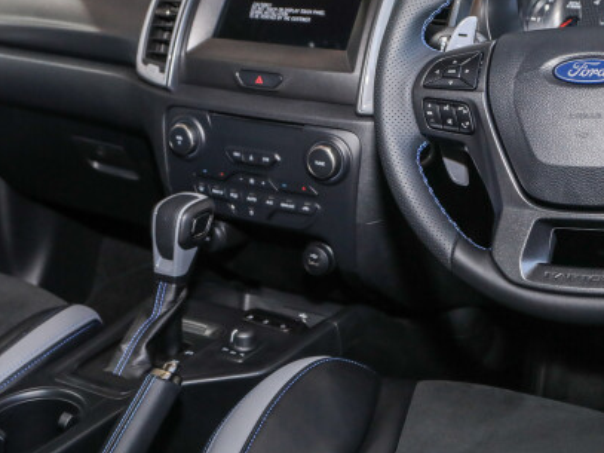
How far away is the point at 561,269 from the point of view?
1.24 m

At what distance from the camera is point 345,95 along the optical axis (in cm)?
169

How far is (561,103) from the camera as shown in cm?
124

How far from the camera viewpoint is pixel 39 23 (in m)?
2.21

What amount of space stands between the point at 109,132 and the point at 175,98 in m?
0.33

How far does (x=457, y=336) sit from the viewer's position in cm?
207

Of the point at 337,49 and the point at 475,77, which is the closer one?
the point at 475,77

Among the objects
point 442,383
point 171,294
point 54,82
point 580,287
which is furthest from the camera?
point 54,82

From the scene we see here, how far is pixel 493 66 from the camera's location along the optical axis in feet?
4.29

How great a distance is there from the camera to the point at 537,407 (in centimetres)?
148

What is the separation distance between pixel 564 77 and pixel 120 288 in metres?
1.72

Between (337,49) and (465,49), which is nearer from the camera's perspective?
(465,49)

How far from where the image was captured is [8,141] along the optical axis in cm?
250

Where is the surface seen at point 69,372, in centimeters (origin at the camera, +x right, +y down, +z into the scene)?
(-41, 26, 184)

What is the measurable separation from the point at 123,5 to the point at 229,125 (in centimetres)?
40

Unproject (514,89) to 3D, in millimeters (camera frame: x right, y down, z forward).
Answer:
(264, -170, 1277)

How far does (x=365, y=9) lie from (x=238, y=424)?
746 mm

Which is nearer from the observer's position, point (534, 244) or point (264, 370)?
point (534, 244)

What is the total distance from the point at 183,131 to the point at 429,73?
2.18ft

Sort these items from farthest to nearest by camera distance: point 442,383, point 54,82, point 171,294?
point 54,82, point 171,294, point 442,383

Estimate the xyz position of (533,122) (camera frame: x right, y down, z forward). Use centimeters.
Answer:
(28, -13, 125)

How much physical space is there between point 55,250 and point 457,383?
149cm

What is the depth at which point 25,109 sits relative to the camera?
2.35 m
